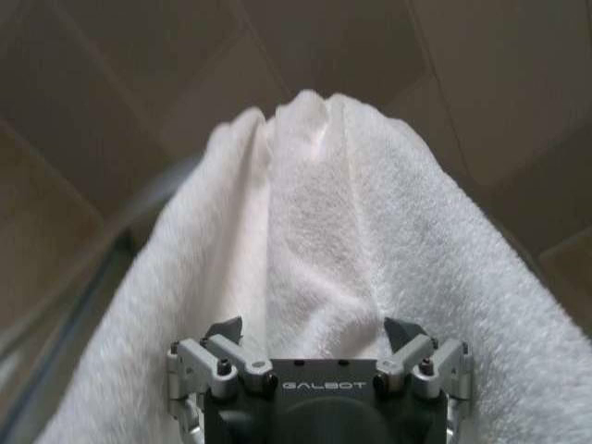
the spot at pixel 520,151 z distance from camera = 662mm.
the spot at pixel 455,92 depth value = 626mm.
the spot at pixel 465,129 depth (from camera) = 657mm.
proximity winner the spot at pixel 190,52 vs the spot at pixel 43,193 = The spot at pixel 190,52.
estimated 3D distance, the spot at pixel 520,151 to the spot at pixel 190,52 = 728mm.
